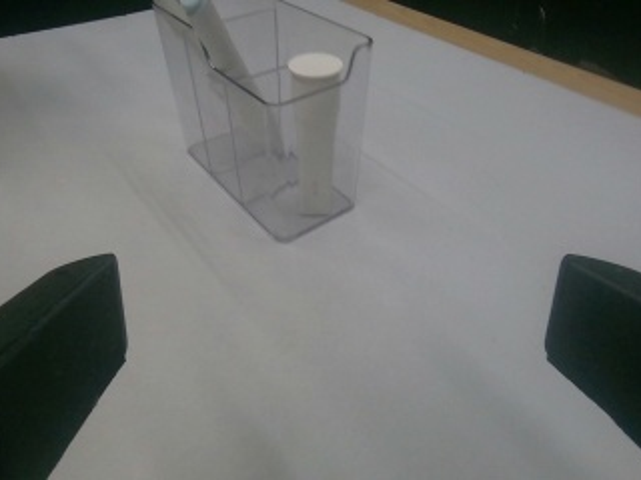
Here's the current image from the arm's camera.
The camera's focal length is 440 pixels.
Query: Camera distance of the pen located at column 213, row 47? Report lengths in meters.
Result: Approximately 0.195 m.
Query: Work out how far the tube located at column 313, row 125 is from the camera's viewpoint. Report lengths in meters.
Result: Approximately 0.210 m.
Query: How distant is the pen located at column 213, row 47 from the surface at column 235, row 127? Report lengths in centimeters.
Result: Approximately 4.2 cm.
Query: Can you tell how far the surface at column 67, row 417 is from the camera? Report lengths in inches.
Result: Approximately 2.5 in.
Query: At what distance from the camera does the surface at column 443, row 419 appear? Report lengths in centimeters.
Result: Approximately 18.1 cm.
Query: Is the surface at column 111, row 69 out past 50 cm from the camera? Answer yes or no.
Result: No.
